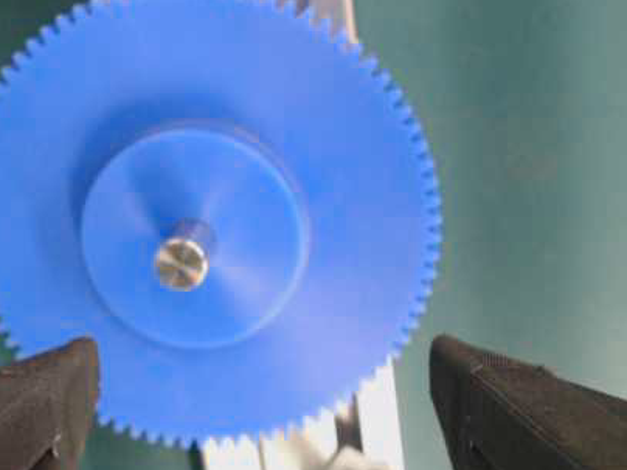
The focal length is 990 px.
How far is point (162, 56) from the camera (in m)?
0.23
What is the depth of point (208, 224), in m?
0.23
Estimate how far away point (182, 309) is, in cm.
24.0
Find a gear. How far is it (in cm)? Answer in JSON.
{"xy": [200, 191], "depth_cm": 23.1}
